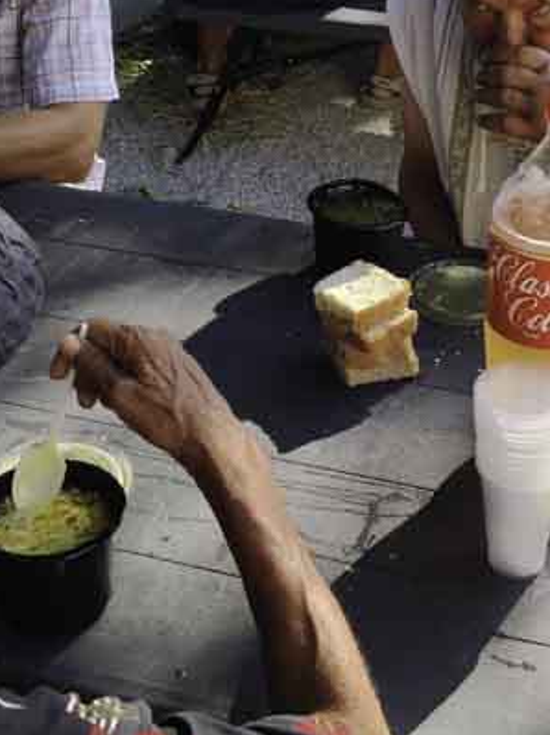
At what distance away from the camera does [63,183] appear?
265 centimetres

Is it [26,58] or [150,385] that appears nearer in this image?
[150,385]

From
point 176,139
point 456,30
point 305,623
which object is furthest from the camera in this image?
point 176,139

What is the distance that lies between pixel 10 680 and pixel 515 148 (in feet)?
4.45

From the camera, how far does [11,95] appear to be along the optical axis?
2791 mm

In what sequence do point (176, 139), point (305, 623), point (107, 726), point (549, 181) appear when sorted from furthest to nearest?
1. point (176, 139)
2. point (549, 181)
3. point (305, 623)
4. point (107, 726)

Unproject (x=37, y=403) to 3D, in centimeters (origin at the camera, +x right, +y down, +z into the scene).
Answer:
(-34, 5, 188)

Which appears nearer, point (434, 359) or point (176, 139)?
point (434, 359)

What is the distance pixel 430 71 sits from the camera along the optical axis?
94.0 inches

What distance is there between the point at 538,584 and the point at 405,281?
50 centimetres

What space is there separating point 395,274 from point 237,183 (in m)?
2.53

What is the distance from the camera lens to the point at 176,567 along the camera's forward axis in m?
1.60

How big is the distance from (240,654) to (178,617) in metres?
0.09

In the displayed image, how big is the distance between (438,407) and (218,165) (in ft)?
9.69

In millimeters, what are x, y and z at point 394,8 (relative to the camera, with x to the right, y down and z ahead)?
(228, -688, 2435)

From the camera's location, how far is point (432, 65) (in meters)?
2.38

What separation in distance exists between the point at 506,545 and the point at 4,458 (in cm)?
64

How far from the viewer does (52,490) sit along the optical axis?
1.57 m

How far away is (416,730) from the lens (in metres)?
1.41

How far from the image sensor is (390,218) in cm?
201

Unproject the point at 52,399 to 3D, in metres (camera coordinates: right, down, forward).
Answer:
(-0.32, 0.04, 1.89)

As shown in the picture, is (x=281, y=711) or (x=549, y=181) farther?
(x=549, y=181)

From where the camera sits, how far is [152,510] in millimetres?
1684
